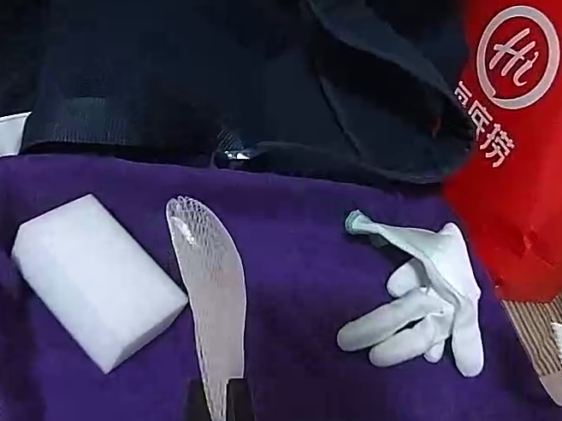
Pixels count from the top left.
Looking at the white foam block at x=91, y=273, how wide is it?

about 2.2 in

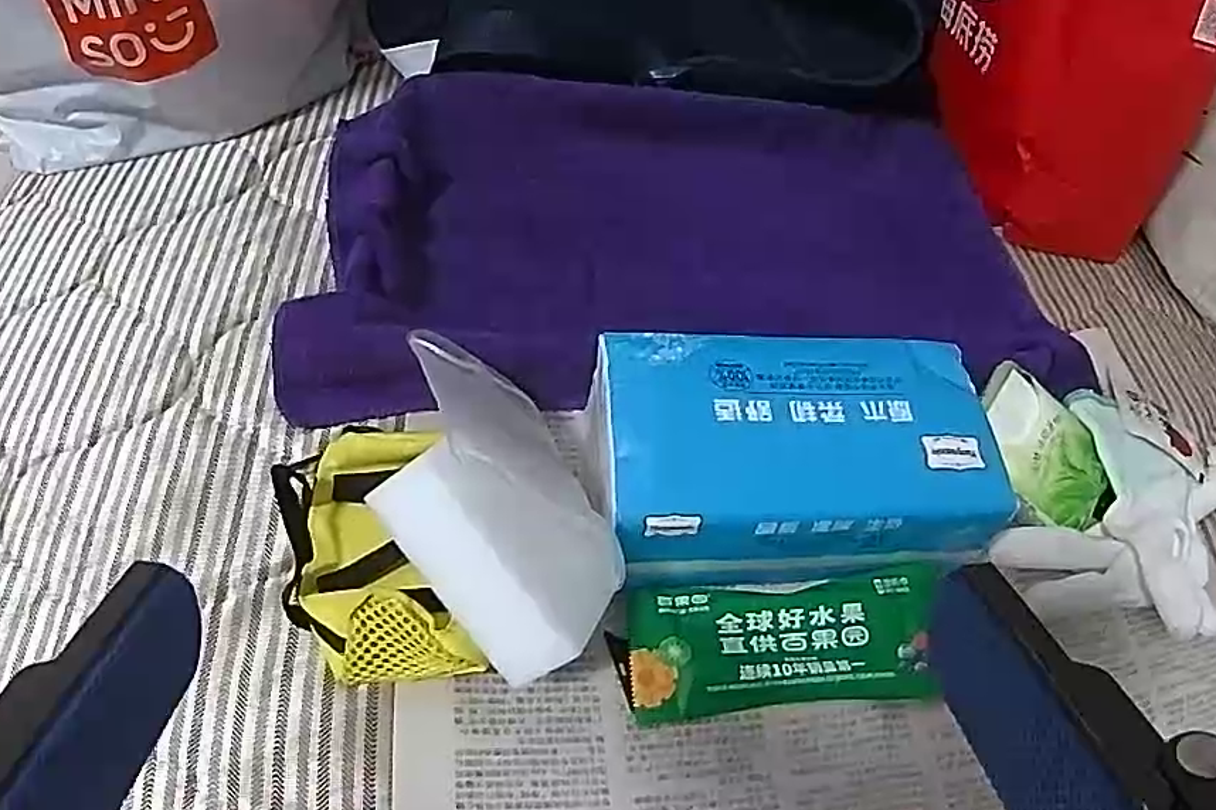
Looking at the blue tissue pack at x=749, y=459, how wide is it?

about 3.7 in

